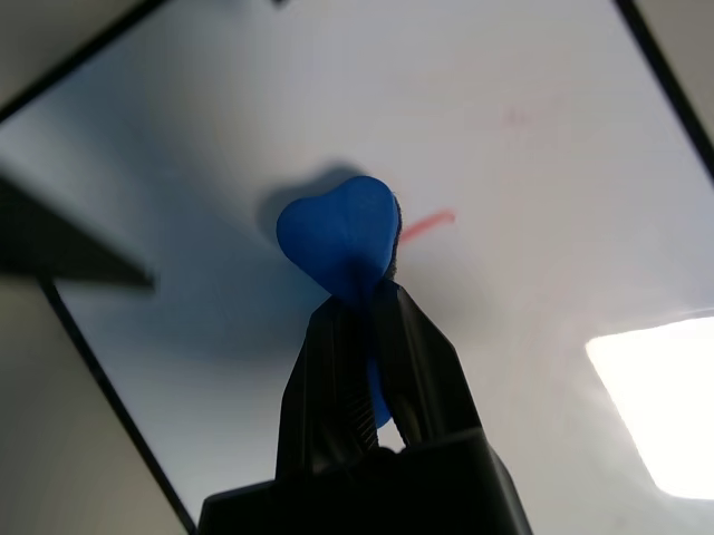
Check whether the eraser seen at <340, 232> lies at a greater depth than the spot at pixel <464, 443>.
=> yep
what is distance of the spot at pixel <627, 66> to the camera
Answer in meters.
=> 0.138 m
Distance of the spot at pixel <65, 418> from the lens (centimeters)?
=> 17.8 cm
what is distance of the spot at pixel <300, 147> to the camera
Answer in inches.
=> 6.0 in
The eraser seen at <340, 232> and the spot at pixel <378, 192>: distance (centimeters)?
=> 1.7 cm
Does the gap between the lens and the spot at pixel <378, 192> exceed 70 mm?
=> yep
